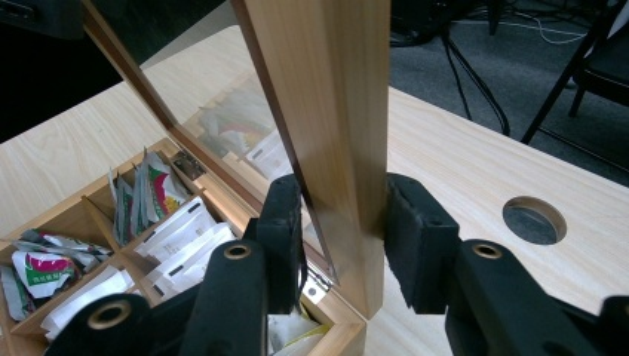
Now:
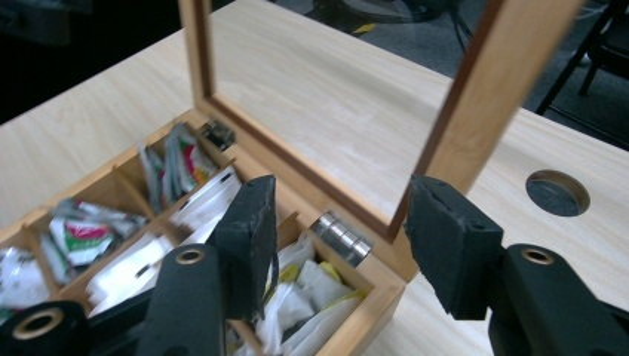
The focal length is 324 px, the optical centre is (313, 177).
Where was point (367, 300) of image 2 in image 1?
[327, 337]
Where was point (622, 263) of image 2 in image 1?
[599, 293]
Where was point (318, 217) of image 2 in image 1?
hidden
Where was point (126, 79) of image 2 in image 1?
[112, 105]
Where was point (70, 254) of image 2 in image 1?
[30, 287]
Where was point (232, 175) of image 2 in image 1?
[201, 205]
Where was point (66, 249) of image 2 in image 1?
[26, 283]
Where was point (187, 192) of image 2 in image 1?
[155, 222]
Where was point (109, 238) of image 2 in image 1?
[69, 271]
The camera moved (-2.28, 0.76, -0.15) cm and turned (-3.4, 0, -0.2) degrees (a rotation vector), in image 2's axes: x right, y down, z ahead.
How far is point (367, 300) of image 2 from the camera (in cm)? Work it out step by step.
In image 1: (327, 337)
Lens distortion: small
With the camera's turn undone = (327, 337) rotated by (3.4, 0, 0.2) degrees = (326, 314)
Shift in x = 326 - 367 = -41 px
Pixels from centre = 326 - 313 = 13 px
Depth = (focal length × move right - pixels from centre × move ahead) / shift = (324 × (-2.28) - 13 × (-0.15)) / (-41) = (-738.72 - (-1.95)) / (-41) = -736.77 / (-41) = 18.0 cm
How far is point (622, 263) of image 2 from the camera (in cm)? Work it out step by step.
In image 1: (599, 293)
Lens distortion: small
With the camera's turn undone = (599, 293) rotated by (3.4, 0, 0.2) degrees = (593, 273)
Shift in x = 593 - 622 = -29 px
Pixels from centre = 593 - 313 = 280 px
Depth = (focal length × move right - pixels from centre × move ahead) / shift = (324 × (-2.28) - 280 × (-0.15)) / (-29) = (-738.72 - (-42)) / (-29) = -696.72 / (-29) = 24.0 cm
